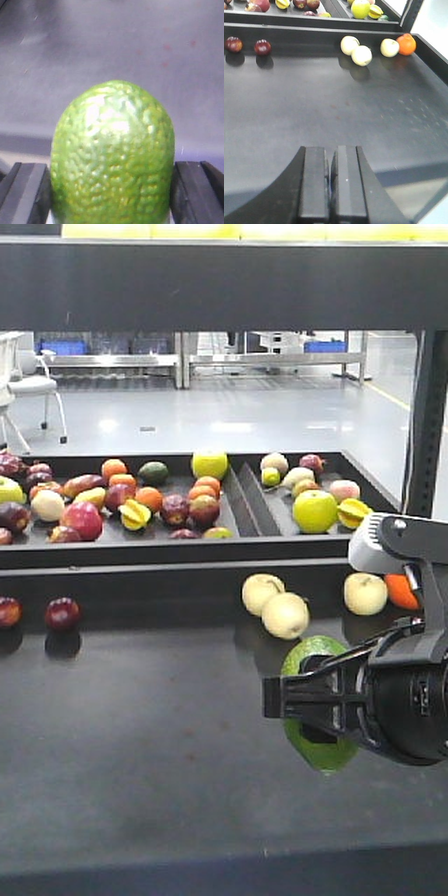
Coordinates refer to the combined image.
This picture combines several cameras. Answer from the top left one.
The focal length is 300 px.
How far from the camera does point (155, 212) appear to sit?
0.371 feet

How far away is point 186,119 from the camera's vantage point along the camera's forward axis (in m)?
0.541

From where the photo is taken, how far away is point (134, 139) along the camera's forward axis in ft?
0.346

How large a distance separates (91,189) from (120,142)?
0.065ft

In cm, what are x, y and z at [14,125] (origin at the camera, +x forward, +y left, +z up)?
(54.9, 17.6, -2.3)

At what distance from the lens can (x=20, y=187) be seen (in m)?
0.102

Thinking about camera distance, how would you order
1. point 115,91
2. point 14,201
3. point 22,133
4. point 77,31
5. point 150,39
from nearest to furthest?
point 14,201 → point 115,91 → point 22,133 → point 150,39 → point 77,31

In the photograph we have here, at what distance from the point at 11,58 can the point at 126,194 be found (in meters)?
0.720

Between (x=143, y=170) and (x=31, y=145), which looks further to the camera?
(x=31, y=145)

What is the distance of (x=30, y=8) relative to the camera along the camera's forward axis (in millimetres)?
872

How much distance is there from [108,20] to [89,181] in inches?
27.34

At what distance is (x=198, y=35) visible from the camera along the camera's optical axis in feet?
2.130

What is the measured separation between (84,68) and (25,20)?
28.7cm

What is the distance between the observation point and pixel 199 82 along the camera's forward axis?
0.579m

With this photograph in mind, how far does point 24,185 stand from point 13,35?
0.785 meters

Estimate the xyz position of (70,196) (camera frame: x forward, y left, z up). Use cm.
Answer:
(11.2, 1.5, -3.1)

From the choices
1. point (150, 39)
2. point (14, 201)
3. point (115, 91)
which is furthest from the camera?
point (150, 39)

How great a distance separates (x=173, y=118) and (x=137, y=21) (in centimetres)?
29.6

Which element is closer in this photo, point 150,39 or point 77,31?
point 150,39

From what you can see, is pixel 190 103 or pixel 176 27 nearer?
pixel 190 103

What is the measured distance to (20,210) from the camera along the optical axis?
0.091m

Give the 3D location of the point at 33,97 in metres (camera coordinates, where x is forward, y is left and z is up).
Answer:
(0.665, 0.174, 0.032)

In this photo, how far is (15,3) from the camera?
90.6cm
